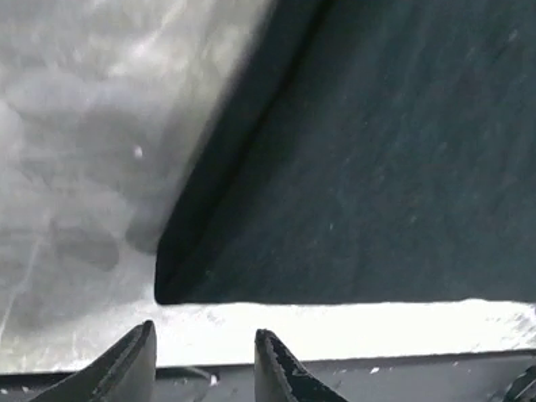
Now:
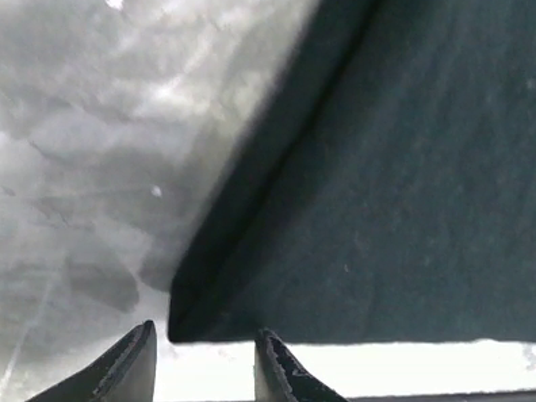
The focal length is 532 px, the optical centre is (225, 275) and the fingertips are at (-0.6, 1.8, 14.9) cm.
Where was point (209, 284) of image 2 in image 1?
[194, 246]
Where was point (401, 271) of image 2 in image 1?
[387, 229]
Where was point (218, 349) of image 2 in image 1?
[206, 311]
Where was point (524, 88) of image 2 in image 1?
[507, 40]
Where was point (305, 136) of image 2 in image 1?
[284, 92]
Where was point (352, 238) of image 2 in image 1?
[336, 196]
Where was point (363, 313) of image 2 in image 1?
[350, 273]
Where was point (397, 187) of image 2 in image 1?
[379, 143]
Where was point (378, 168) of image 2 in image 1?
[359, 123]
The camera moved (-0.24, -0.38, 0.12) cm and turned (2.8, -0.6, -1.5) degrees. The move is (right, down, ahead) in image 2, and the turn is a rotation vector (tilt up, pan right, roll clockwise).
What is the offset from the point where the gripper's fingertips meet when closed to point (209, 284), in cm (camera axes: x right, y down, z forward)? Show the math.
Match in image 1: (194, 246)
Lens distortion: small
Without the rotation = (194, 246) rotated by (-2.8, 0.6, 1.5) degrees = (200, 271)
Parallax in y = 271 - 284 = -13 px
Pixels from centre = 271 - 275 = -4 px
Depth = (focal length * move down - pixels from centre * move ahead) / parallax = (532 * (-0.38) - (-4) * 0.12) / (-13) = (-202.16 - (-0.48)) / (-13) = -201.68 / (-13) = 15.5 cm
Right of the camera = (x - centre x) * depth / focal length = (209 - 225) * 15.5 / 532 = -0.5 cm
Down from the camera = (y - centre y) * depth / focal length = (284 - 275) * 15.5 / 532 = 0.3 cm
From the fingertips = (right, down, depth) - fingertips = (-0.5, 0.3, 15.5) - (-0.6, 1.8, 14.9) = (0.1, -1.5, 0.6) cm
Between the fingers? no
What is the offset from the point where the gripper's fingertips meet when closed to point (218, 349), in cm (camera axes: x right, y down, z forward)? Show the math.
Match in image 1: (206, 311)
Lens distortion: small
Without the rotation = (206, 311) rotated by (-2.8, 0.6, 1.5) degrees = (210, 337)
Parallax in y = 337 - 349 = -12 px
Pixels from centre = 337 - 275 = 62 px
Depth = (focal length * move down - pixels from centre * move ahead) / parallax = (532 * (-0.38) - 62 * 0.12) / (-12) = (-202.16 - 7.44) / (-12) = -209.6 / (-12) = 17.5 cm
Right of the camera = (x - centre x) * depth / focal length = (218 - 225) * 17.5 / 532 = -0.2 cm
Down from the camera = (y - centre y) * depth / focal length = (349 - 275) * 17.5 / 532 = 2.4 cm
From the fingertips = (right, down, depth) - fingertips = (-0.2, 2.4, 17.5) - (-0.6, 1.8, 14.9) = (0.4, 0.6, 2.6) cm
Between the fingers? no
